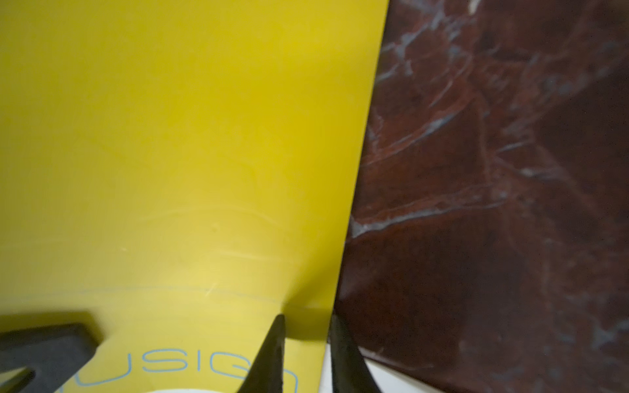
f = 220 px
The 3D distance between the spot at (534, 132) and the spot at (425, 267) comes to 5.0cm.
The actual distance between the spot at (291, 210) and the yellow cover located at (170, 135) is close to 4.9cm.
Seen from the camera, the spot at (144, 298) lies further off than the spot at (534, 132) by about 2.8cm.
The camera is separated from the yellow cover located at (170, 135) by 7.7cm.
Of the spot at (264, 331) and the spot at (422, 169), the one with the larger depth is the spot at (264, 331).
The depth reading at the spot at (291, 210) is 8.4cm.
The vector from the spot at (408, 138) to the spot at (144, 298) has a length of 11.9cm.
